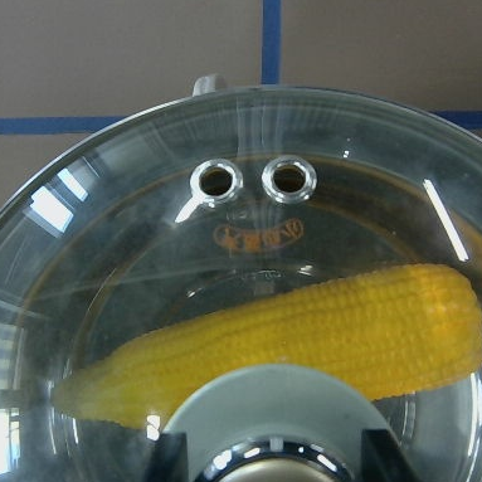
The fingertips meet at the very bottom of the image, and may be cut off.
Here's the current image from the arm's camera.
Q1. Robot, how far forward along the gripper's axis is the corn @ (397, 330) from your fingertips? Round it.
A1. 0.06 meters

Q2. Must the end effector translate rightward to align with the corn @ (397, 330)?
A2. yes

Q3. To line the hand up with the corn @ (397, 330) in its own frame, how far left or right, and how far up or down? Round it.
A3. right 0.05 meters, then up 0.02 meters

